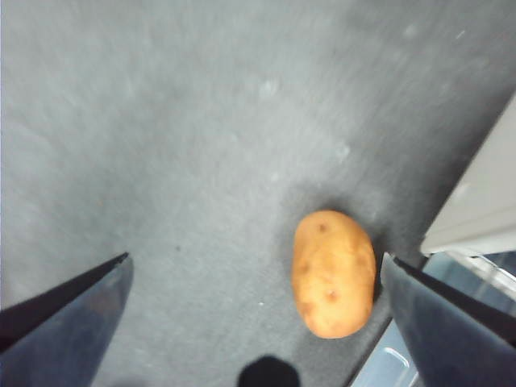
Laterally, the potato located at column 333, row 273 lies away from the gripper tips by 4.8 centimetres to the right.
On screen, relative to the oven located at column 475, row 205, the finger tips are lower.
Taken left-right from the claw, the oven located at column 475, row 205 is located 12.5 centimetres to the right.
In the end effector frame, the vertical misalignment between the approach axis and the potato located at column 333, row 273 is 7.2 centimetres down.
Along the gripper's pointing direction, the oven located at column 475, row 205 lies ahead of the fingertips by 8.4 centimetres.
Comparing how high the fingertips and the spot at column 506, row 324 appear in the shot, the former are higher.
